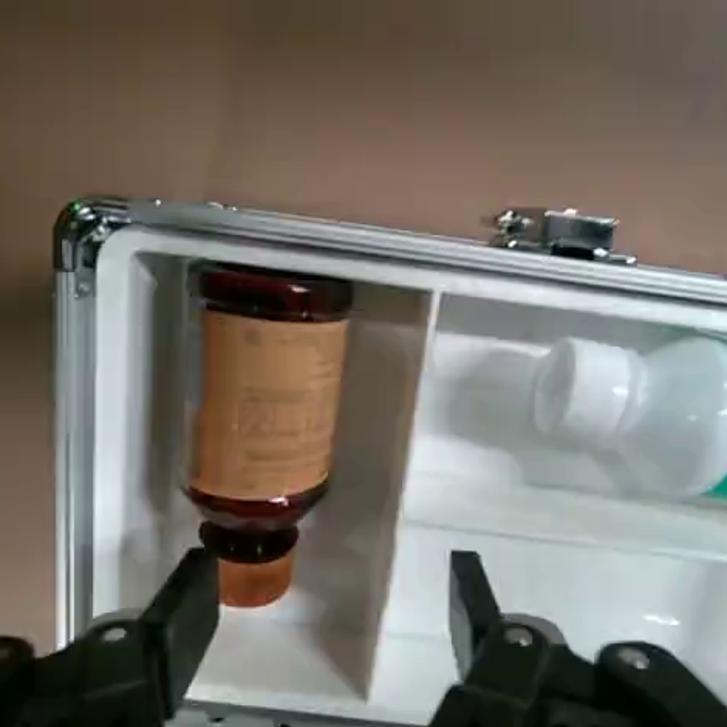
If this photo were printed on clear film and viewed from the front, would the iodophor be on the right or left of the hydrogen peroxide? left
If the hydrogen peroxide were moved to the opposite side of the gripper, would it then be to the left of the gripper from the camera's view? yes
